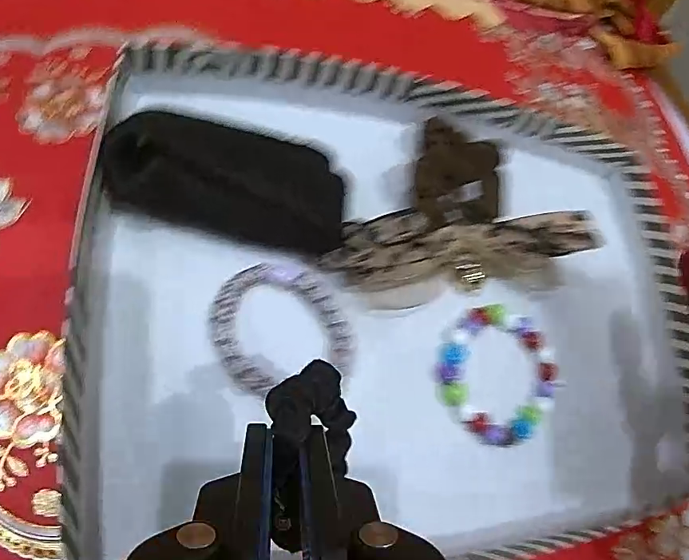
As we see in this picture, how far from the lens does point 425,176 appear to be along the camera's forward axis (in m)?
0.232

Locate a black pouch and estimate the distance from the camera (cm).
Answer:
(223, 179), 19.0 cm

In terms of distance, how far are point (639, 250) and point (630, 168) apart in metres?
0.059

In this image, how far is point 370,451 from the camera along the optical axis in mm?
196

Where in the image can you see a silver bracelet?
(279, 327)

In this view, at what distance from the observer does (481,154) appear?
0.797 feet

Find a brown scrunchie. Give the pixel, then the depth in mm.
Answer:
(455, 167), 238 mm

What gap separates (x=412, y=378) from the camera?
0.705 ft

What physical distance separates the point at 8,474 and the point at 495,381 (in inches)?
8.70

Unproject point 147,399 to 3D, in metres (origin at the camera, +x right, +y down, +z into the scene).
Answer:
(-0.076, 0.045, 0.175)

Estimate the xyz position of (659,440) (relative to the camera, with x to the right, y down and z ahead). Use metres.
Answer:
(0.205, 0.095, 0.256)

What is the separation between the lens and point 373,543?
7.0 centimetres

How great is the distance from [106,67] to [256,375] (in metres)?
0.192

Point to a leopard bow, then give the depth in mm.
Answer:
[447, 255], 230 mm

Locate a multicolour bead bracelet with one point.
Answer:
(499, 375)

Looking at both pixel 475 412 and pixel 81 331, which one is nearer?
pixel 81 331

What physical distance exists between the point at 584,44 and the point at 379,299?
1.325 feet

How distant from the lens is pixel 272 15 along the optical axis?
11.40 inches

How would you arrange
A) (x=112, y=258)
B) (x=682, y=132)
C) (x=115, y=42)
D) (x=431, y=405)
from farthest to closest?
(x=682, y=132)
(x=115, y=42)
(x=431, y=405)
(x=112, y=258)

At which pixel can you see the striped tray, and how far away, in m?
[651,219], 0.292 m

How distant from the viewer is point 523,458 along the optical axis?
21.9 centimetres

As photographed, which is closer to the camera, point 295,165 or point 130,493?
point 130,493

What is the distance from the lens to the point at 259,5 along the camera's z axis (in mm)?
291
